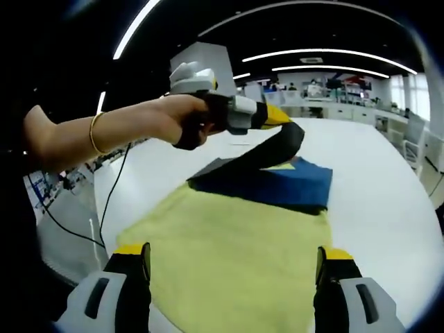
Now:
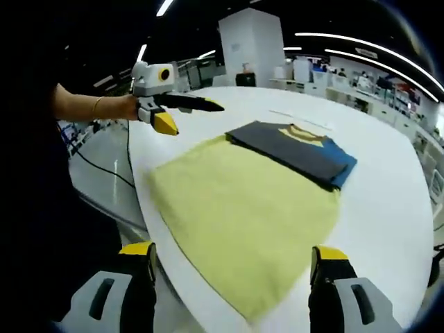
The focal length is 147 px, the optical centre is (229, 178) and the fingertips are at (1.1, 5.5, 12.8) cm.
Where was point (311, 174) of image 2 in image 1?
[291, 203]
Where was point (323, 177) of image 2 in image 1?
[304, 202]
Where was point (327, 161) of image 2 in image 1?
[303, 183]
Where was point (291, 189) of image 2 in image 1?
[274, 226]
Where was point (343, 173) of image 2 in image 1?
[323, 189]
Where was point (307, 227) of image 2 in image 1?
[303, 263]
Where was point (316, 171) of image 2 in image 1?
[295, 197]
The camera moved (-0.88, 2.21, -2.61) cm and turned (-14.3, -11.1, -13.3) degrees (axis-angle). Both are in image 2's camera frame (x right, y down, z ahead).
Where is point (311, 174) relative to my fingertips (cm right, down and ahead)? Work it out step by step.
In image 1: (291, 203)
Lens distortion: too large to triangulate
Depth ≈ 24.2 cm
Right of the camera ≈ 15.1 cm
Down from the camera ≈ -0.8 cm
From the fingertips = (right, down, depth) - fingertips = (15.1, -0.8, 24.2) - (1.1, 5.5, 12.8) = (14.0, -6.3, 11.4) cm
Between the fingers? no
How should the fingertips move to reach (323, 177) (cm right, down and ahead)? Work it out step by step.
In image 1: (304, 202)
Lens distortion: too large to triangulate
Depth ≈ 22.6 cm
Right of the camera ≈ 16.8 cm
Down from the camera ≈ -0.2 cm
From the fingertips = (right, down, depth) - fingertips = (16.8, -0.2, 22.6) - (1.1, 5.5, 12.8) = (15.7, -5.7, 9.8) cm
Between the fingers? no
